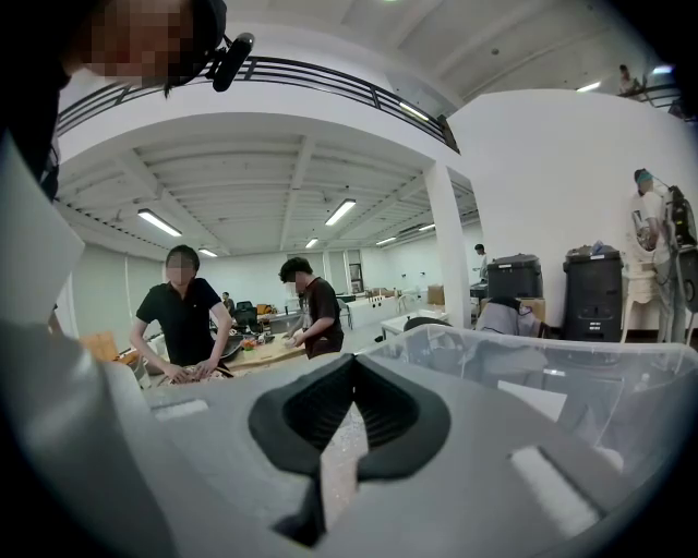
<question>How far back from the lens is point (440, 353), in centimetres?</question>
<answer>I'd estimate 39.7 centimetres.</answer>
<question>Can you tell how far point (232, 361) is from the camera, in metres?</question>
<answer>It's about 1.250 metres away.</answer>
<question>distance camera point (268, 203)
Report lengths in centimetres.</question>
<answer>Estimated at 260.2 centimetres.</answer>
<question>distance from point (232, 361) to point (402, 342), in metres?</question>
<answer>I'd say 1.660 metres.</answer>
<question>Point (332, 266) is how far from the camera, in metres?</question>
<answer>Looks like 5.434 metres.</answer>
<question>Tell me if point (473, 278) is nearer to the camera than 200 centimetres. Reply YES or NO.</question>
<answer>NO</answer>
